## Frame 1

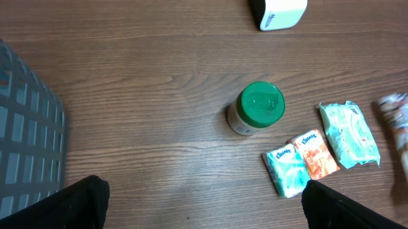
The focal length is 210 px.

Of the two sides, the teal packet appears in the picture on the right.
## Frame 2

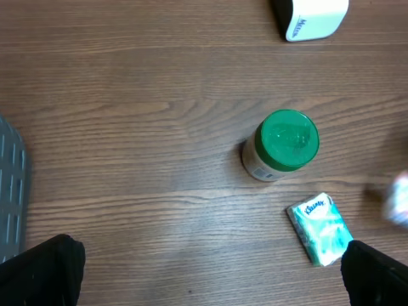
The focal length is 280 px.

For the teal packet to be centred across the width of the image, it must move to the left.
